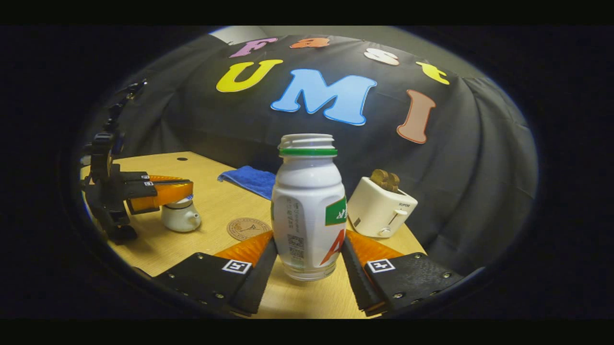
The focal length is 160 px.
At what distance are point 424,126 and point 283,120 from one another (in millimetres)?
573

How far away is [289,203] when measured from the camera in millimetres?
85

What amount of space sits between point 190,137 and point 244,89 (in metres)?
0.361

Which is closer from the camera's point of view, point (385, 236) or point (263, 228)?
point (263, 228)

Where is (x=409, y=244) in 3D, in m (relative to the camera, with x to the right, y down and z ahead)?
(0.307, 0.234, 0.347)

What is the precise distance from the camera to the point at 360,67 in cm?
44.3

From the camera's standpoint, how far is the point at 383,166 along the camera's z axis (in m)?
0.527

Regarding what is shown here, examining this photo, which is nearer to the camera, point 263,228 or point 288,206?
point 288,206

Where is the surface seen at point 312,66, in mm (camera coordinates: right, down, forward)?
(16, -505, 471)

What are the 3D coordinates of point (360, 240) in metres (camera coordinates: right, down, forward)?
(0.041, 0.057, 0.106)

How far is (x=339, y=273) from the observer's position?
8.12 inches

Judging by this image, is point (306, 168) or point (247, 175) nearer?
point (306, 168)

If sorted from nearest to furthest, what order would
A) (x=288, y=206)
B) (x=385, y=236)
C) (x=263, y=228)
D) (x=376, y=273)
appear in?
(x=376, y=273) < (x=288, y=206) < (x=263, y=228) < (x=385, y=236)

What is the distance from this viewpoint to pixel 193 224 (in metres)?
0.189

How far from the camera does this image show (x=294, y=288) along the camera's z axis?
0.160 m

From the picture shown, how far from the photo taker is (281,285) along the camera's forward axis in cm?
15.9

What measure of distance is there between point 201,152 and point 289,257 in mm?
721

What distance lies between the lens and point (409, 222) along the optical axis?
0.531 metres

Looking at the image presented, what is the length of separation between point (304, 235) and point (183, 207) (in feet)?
0.669

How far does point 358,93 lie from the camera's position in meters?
0.480

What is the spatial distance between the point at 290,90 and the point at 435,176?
0.709 m

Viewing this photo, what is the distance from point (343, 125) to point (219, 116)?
1.755 ft

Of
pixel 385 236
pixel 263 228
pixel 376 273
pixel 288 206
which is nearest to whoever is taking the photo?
pixel 376 273
